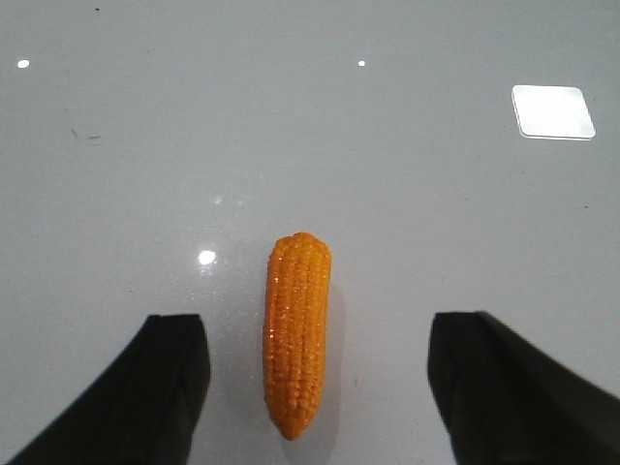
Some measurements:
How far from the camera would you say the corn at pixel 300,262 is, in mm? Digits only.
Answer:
329
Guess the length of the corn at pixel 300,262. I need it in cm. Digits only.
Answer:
13.5
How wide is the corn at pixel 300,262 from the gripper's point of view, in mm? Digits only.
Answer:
39
